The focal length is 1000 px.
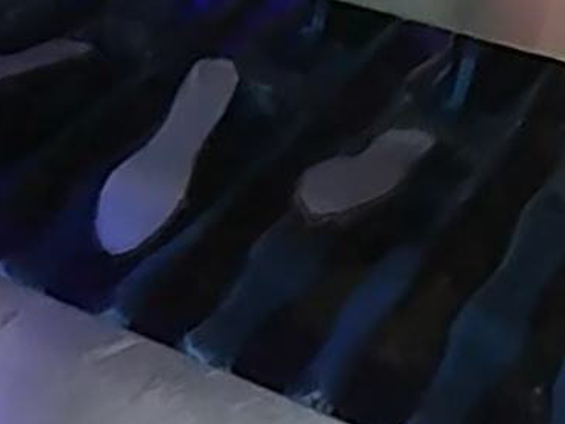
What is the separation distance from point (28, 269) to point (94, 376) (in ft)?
0.67

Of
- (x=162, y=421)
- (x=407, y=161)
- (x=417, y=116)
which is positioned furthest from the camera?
(x=417, y=116)

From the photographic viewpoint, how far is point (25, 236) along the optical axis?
932 millimetres

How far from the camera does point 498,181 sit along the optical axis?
976 mm

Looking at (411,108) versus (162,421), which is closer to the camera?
(162,421)

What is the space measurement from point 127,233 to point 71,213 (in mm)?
58

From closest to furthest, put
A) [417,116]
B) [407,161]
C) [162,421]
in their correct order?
1. [162,421]
2. [407,161]
3. [417,116]

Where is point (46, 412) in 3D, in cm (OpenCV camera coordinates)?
(-16.6, 14.2, 72.6)

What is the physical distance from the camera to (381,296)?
2.831 ft

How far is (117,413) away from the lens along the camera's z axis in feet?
2.36

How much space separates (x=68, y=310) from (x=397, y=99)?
45.2cm

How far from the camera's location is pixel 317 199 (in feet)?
2.69

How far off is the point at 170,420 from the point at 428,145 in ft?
1.24

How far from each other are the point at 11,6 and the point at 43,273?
0.47 m

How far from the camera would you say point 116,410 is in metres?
0.72

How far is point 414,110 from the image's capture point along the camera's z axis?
3.424 ft

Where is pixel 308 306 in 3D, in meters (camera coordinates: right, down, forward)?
(0.025, 0.090, 0.956)

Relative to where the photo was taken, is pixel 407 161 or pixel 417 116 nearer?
pixel 407 161

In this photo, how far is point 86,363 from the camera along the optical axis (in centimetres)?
75.0

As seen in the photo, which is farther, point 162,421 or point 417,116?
point 417,116

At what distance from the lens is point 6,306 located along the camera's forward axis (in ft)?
2.63

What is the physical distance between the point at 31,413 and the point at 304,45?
571 mm

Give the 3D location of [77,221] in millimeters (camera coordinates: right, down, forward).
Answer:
(-186, 9, 934)
